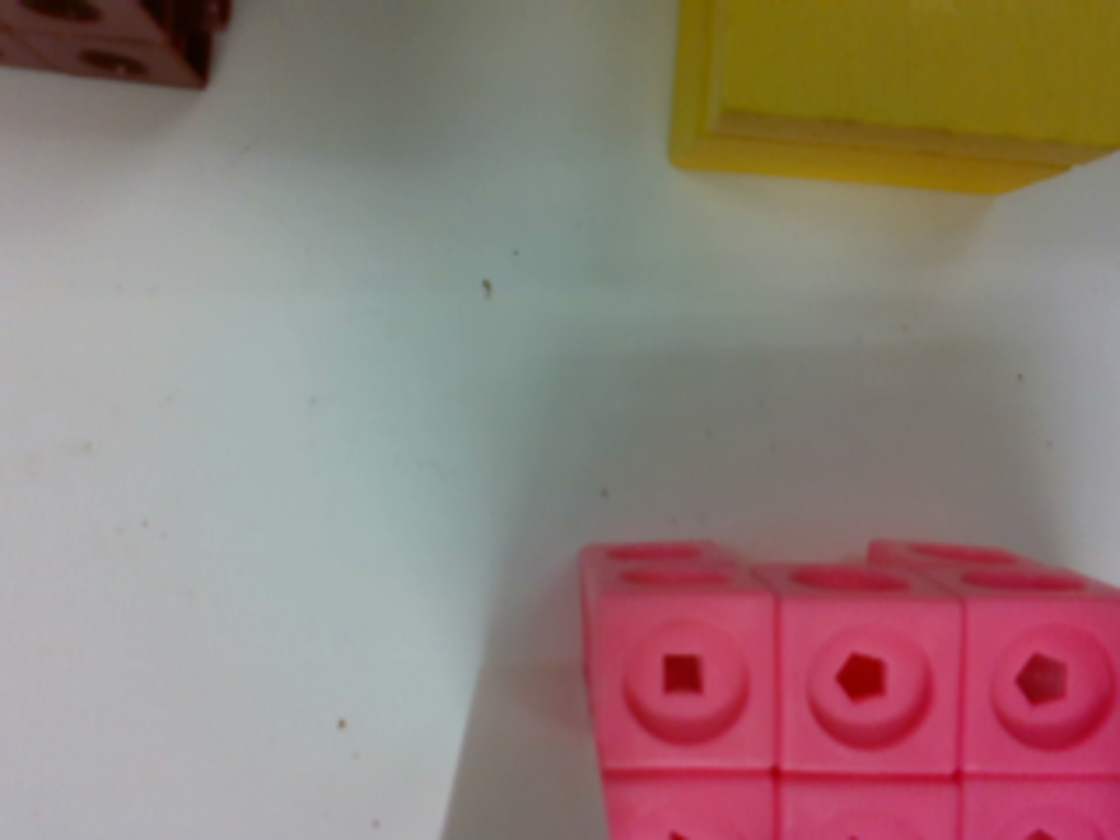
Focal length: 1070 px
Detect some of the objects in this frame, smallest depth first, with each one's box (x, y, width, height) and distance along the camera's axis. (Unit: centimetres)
1. pink interlocking cube block: [602, 774, 175, 66], 11.3 cm
2. pink interlocking cube block: [584, 546, 190, 224], 11.4 cm
3. pink interlocking cube block: [924, 567, 196, 210], 11.6 cm
4. pink interlocking cube block: [752, 564, 210, 213], 11.6 cm
5. yellow block: [672, 0, 448, 192], 12.5 cm
6. pink interlocking cube block: [0, 28, 46, 42], 13.6 cm
7. pink interlocking cube block: [24, 35, 186, 53], 13.6 cm
8. pink interlocking cube block: [868, 539, 168, 28], 14.8 cm

